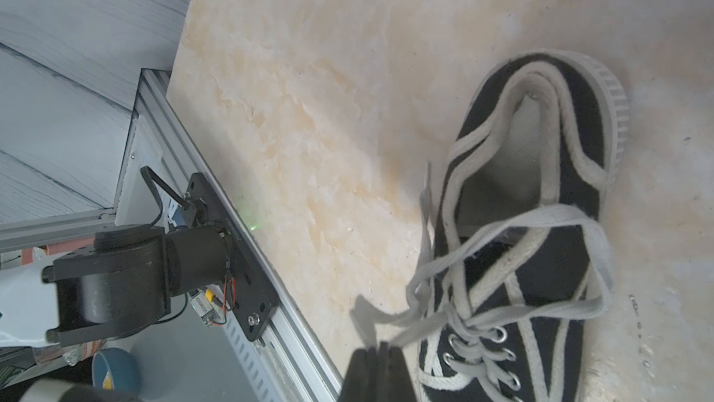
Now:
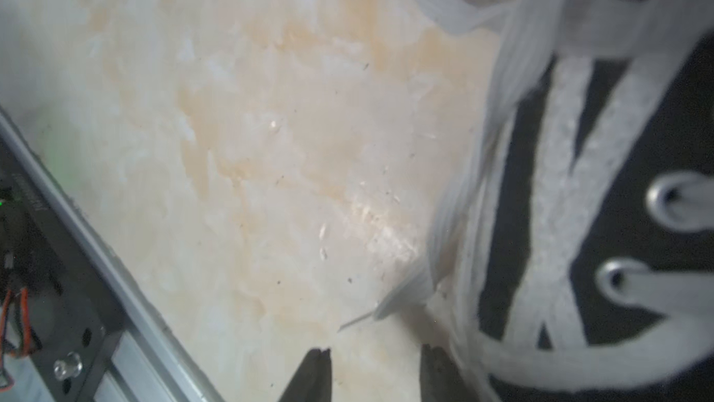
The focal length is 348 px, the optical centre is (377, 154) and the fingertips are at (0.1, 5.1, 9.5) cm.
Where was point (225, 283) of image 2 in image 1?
[326, 293]
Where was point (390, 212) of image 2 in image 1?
[398, 278]
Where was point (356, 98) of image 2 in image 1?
[385, 225]
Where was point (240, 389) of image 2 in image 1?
[331, 344]
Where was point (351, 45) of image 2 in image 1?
[385, 202]
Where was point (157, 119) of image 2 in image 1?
[297, 209]
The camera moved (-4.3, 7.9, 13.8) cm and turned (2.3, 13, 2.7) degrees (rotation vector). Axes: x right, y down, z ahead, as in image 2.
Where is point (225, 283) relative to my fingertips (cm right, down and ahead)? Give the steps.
In image 1: (326, 293)
Lens distortion: small, but non-square pixels can throw off triangulation
Depth ~ 14.4 cm
Right of the camera ~ -6.3 cm
Down from the camera ~ 5.0 cm
Offset = (right, down, depth) - fingertips = (-6.3, 5.0, 14.4) - (0.1, 5.1, 9.5) = (-6.4, -0.1, 4.9) cm
Would the fingertips close on that exact spot? no
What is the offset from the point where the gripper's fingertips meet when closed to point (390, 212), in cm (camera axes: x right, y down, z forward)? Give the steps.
In image 1: (398, 278)
Lens distortion: small, but non-square pixels can throw off triangulation
Depth ~ 11.4 cm
Right of the camera = (x - centre x) * depth / focal length = (390 - 377) * 11.4 / 348 = 0.4 cm
Down from the camera = (y - centre y) * depth / focal length = (212 - 154) * 11.4 / 348 = 1.9 cm
Offset = (right, down, depth) - fingertips = (0.4, 1.9, 11.4) - (0.1, 5.1, 9.5) = (0.3, -3.2, 1.9) cm
Would the fingertips close on that exact spot? no
